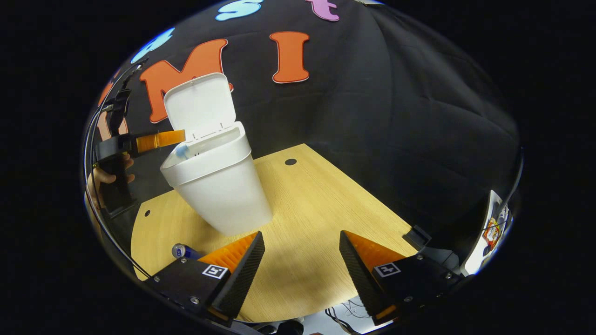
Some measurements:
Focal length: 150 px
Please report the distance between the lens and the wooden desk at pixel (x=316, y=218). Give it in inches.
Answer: Around 15.9 in.
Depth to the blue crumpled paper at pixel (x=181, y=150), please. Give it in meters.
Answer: Around 0.325 m.
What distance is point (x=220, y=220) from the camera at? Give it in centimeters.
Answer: Around 32.8 cm.
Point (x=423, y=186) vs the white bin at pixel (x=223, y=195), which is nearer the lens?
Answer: The white bin at pixel (x=223, y=195).
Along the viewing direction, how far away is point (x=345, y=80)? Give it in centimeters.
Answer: Around 55.9 cm.
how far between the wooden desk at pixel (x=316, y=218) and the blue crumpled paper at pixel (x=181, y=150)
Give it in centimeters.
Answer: Around 44.8 cm.
